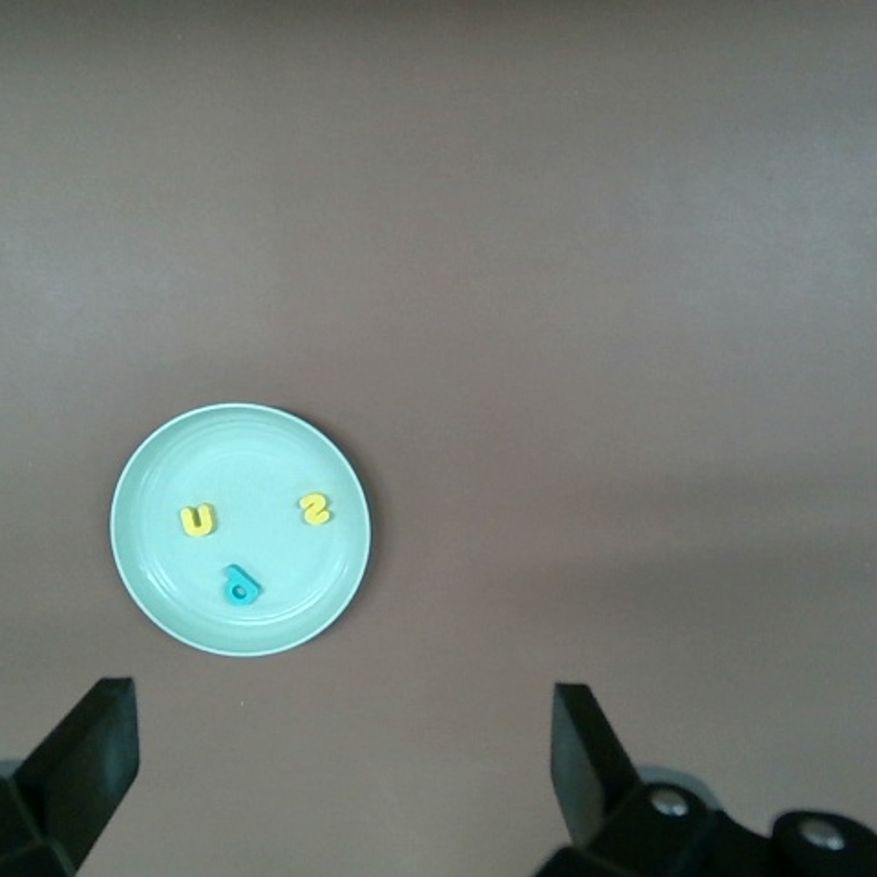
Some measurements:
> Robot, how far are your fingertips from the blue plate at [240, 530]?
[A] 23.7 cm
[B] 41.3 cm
[B]
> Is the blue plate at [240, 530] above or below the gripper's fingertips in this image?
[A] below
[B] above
[B]
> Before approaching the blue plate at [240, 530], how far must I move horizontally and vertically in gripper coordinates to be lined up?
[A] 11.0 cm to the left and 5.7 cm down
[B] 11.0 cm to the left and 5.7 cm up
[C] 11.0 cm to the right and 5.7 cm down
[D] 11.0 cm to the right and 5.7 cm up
[A]
